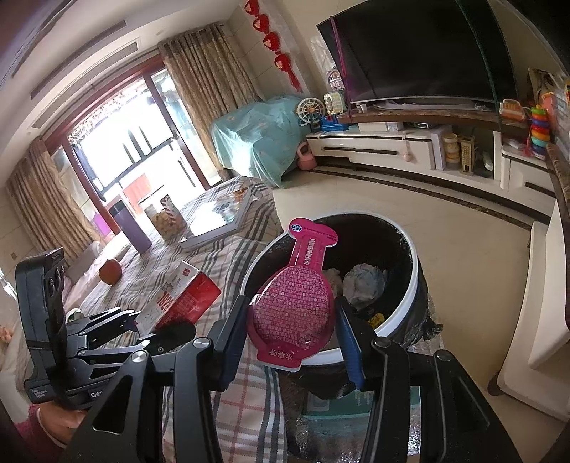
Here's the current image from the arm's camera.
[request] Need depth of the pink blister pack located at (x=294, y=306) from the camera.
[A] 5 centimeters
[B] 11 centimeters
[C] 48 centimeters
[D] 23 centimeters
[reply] B
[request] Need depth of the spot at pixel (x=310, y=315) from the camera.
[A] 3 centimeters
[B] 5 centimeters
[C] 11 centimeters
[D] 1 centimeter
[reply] C
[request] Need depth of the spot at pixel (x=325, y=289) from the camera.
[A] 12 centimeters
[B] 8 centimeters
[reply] A
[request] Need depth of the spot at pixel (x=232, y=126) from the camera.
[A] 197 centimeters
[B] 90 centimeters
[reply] A
